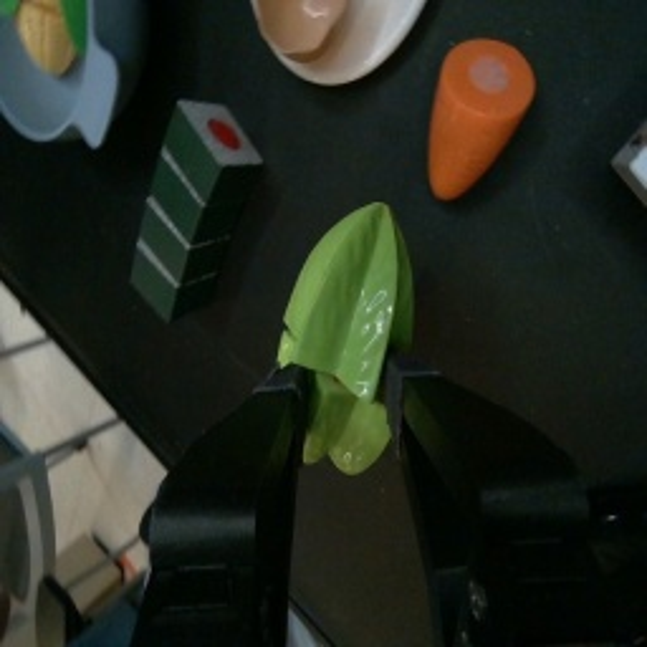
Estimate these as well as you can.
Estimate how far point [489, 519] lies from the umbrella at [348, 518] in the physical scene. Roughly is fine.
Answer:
No umbrella in view, so I can't say.
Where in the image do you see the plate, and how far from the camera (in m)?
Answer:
[377, 41], 0.20 meters
